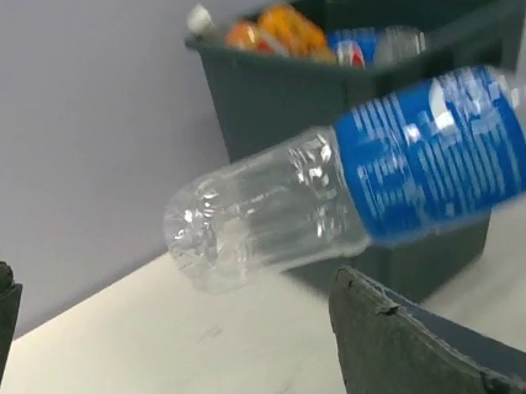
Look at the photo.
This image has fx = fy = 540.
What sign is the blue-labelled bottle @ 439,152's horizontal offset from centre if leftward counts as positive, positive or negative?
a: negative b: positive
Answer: a: negative
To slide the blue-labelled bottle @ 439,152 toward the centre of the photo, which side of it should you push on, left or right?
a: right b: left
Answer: a: right
